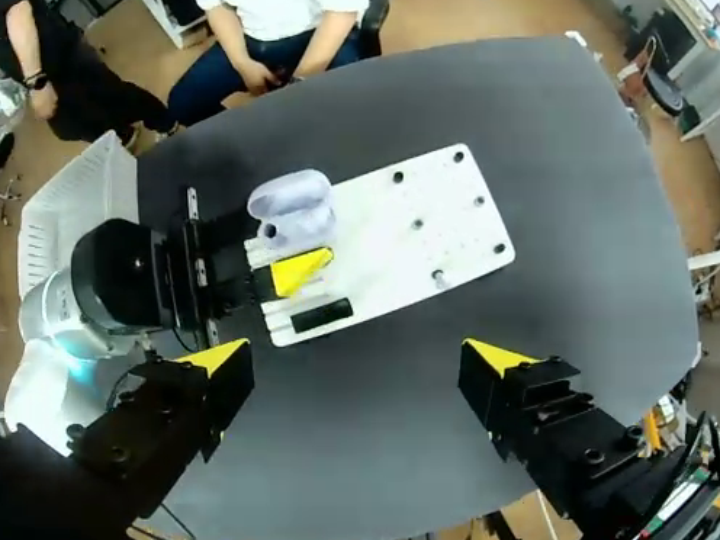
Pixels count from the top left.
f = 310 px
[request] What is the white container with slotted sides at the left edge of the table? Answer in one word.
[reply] Basket
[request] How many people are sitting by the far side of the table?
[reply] Two people
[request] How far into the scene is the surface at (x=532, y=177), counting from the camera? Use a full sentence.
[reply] In this image, the depth of the surface at (x=532, y=177) is roughly 34.2cm.
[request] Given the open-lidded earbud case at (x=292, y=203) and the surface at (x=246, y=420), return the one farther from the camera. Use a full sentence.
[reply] Of the open-lidded earbud case at (x=292, y=203) and the surface at (x=246, y=420), the more remote from the camera is the surface at (x=246, y=420).
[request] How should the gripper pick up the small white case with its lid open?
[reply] Grip it gently by the sides of its base, keeping clear of the open lid so the hinge isn't strained.
